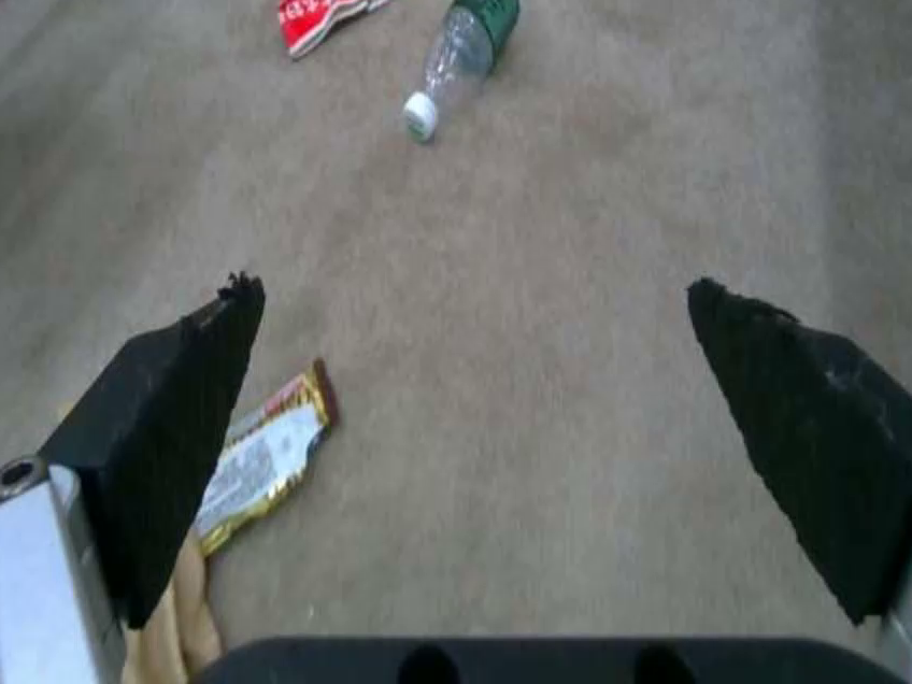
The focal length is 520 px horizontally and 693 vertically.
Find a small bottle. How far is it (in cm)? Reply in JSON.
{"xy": [479, 20], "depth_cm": 49.4}
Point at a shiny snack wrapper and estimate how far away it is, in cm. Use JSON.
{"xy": [271, 443], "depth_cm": 36.9}
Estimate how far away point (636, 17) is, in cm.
54.4
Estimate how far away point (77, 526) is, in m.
0.067
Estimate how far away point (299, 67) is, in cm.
60.5
